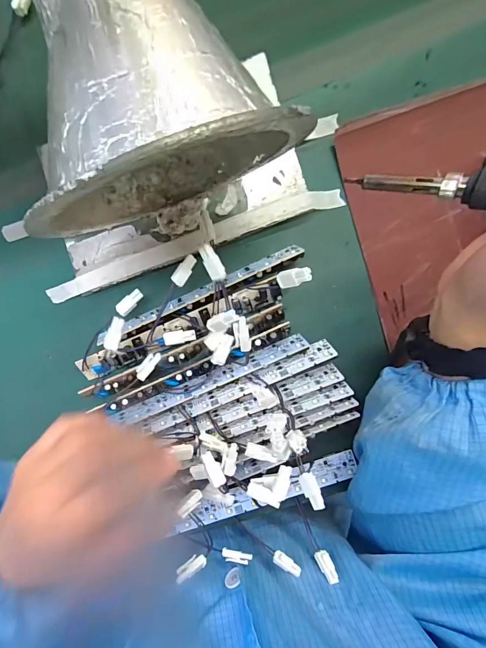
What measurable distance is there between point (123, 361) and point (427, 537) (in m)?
0.29

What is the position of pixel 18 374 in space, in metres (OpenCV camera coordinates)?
(-0.265, 0.062, 0.365)

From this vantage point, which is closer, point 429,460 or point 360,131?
point 429,460

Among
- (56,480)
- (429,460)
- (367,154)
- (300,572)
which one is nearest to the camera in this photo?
(56,480)

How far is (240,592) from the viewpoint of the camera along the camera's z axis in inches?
10.34

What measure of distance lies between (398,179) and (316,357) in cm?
13.4

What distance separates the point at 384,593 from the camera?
0.817ft

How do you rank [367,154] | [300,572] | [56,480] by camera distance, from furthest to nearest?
[367,154] > [300,572] > [56,480]

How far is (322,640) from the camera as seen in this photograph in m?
0.23

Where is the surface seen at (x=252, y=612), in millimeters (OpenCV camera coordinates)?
(8, 244, 249)

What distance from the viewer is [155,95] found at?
0.16 meters

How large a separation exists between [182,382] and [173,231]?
132mm

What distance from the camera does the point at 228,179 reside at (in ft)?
0.96

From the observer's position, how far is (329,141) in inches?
13.68

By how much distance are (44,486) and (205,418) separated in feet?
0.48

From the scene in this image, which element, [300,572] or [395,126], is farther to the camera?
[395,126]

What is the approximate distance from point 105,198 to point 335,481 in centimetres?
29.8

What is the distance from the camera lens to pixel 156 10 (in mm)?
176

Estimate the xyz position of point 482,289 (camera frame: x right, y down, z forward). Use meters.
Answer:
(0.123, -0.013, 0.206)

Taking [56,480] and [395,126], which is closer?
[56,480]

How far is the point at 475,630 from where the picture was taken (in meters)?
0.23

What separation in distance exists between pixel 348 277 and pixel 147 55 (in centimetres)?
22.4

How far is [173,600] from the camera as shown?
0.25 meters
